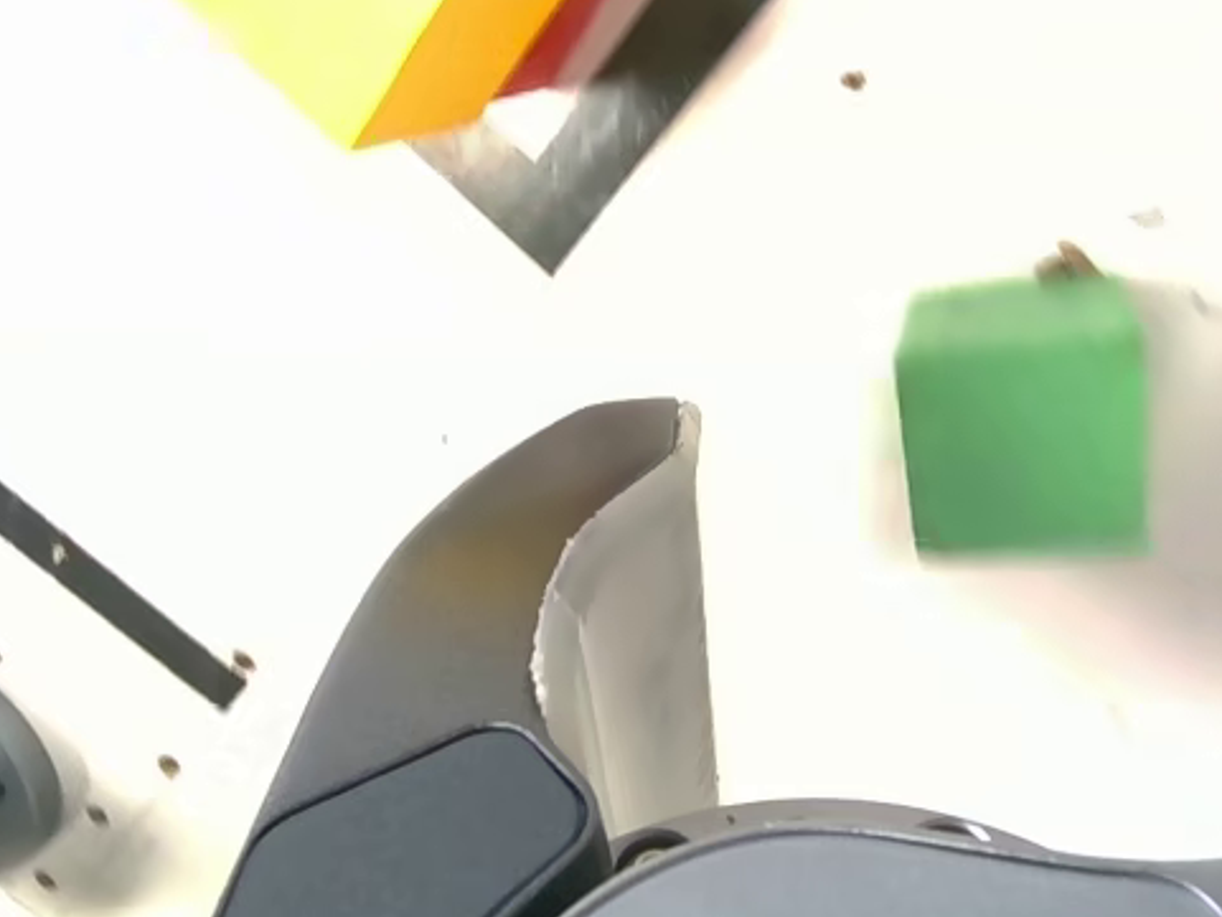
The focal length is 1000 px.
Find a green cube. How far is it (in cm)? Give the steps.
Position in the image: (1020, 374)
Opposite edges: (901, 420), (1148, 412)
Apparent size = sqrt((1148 - 901)^2 + (420 - 412)^2) = 247 px
Real size: about 3.9 cm
Distance from the camera = focal length * real size / apparent size = 1000 * 3.9 / 247 = 15.8 cm
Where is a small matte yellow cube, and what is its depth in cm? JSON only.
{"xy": [387, 6], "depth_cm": 12.4}
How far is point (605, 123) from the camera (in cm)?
20.2
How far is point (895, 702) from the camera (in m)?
0.245
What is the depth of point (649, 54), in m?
0.194
